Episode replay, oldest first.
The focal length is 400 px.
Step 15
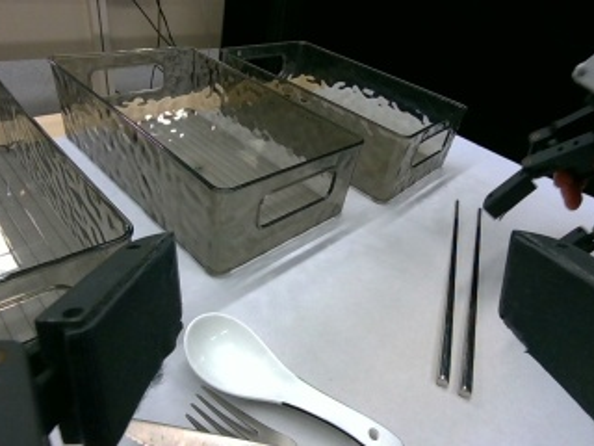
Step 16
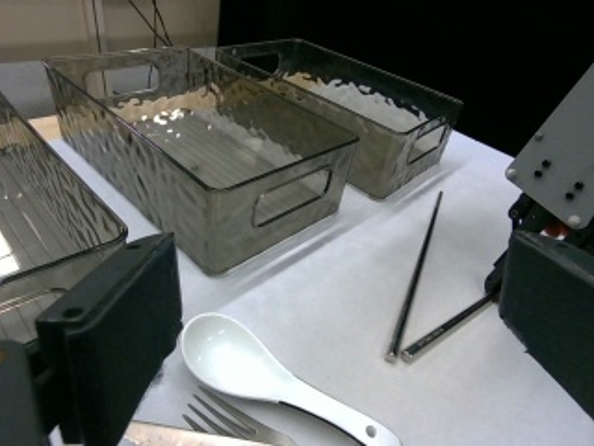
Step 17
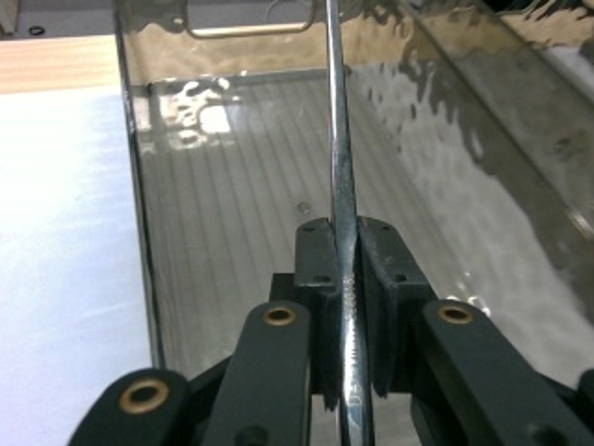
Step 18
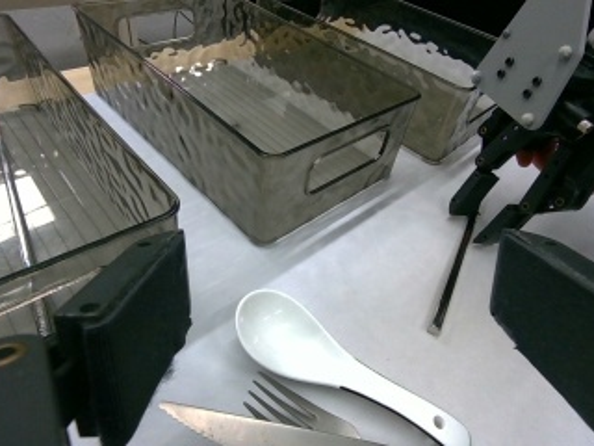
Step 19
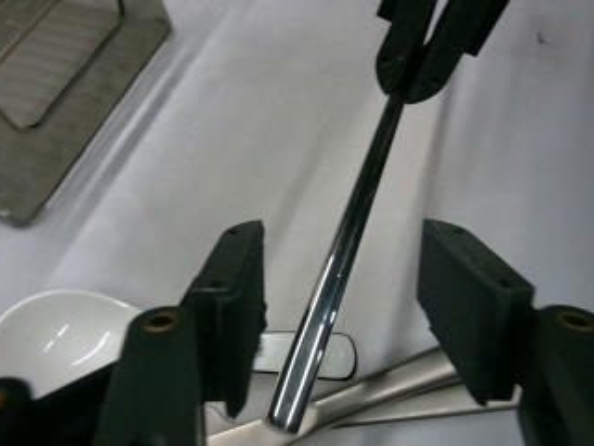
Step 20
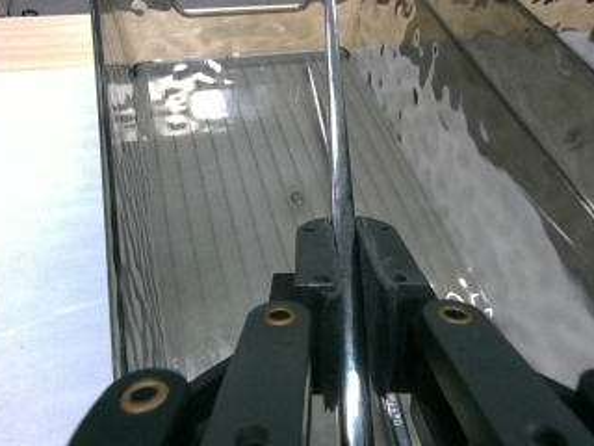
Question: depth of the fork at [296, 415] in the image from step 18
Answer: Depth: 7.8 inches.

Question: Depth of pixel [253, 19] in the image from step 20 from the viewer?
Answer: Close to 10.4 inches.

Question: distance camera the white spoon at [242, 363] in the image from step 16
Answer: 9.5 inches, roughly.

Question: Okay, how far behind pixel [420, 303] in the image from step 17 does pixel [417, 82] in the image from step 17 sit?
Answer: Something like 5.8 inches.

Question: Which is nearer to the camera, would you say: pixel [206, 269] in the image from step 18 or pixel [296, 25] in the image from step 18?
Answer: Pixel [206, 269] in the image from step 18 is nearer.

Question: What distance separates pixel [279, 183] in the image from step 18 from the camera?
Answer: 9.4 inches or so.

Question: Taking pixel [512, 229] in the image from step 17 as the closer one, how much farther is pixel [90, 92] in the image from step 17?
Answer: Approximately 3.6 inches.

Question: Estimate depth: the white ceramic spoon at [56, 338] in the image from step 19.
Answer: It's about 6.3 inches away.

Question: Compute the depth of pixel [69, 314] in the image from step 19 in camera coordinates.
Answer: Close to 6.4 inches.

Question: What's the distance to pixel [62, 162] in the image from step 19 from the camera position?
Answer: Around 7.9 inches.

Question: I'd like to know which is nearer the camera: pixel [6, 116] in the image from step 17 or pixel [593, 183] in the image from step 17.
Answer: Going with pixel [593, 183] in the image from step 17.

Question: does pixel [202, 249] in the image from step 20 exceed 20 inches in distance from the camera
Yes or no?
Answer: no

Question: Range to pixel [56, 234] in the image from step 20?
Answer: 7.4 inches, roughly.

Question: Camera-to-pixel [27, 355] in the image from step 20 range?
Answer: Looks like 6.3 inches.

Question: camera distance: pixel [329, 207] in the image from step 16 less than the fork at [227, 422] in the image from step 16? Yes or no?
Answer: no

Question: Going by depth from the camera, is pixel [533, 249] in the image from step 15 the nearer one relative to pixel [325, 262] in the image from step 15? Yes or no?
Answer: yes

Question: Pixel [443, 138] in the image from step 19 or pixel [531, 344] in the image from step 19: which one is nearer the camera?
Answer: The nearer one is pixel [531, 344] in the image from step 19.

